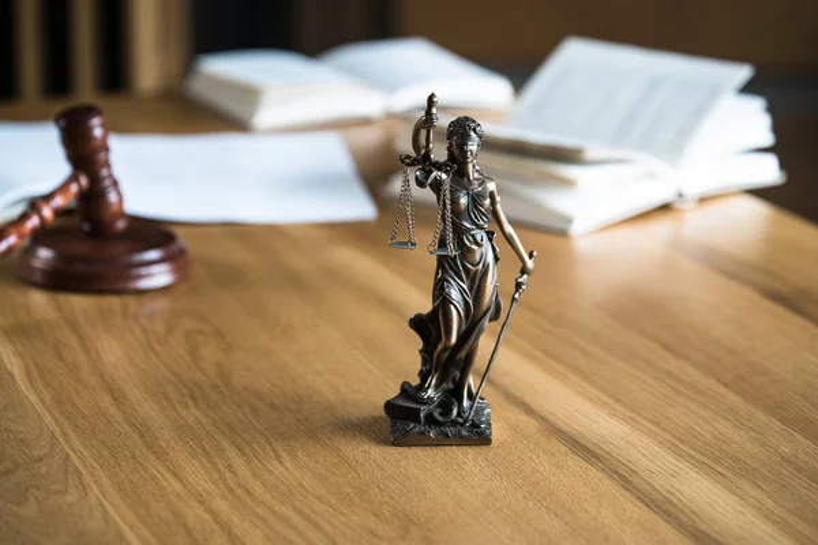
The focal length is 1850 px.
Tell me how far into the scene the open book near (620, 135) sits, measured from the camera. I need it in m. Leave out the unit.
1.53
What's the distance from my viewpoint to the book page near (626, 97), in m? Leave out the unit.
1.56
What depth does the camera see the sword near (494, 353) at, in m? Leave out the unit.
1.07
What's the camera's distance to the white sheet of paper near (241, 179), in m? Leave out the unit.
1.54
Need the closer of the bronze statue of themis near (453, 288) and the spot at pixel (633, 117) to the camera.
bronze statue of themis near (453, 288)
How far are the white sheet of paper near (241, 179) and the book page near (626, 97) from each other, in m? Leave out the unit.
0.33
